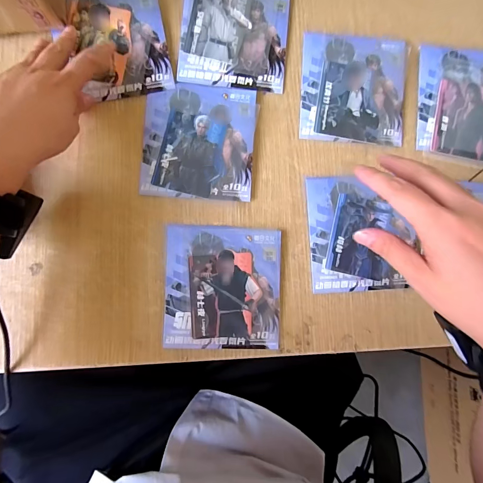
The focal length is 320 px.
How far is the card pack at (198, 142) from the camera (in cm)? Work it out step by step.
Endpoints: (198, 84), (198, 198)
Physical size ≈ 13.3 cm
Size in the image = 198 - 84 = 114 px
Depth = focal length · physical size / size in the image = 320 · 13.3 / 114 = 37.3 cm
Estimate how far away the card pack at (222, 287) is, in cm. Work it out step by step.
Endpoints: (222, 226), (222, 348)
Physical size ≈ 13.9 cm
Size in the image = 348 - 226 = 122 px
Depth = focal length · physical size / size in the image = 320 · 13.9 / 122 = 36.5 cm
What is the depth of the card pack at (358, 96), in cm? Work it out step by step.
Endpoints: (352, 35), (353, 142)
Physical size ≈ 13.2 cm
Size in the image = √((353 - 352)² + (142 - 35)²) = 107 px
Depth = focal length · physical size / size in the image = 320 · 13.2 / 107 = 39.5 cm
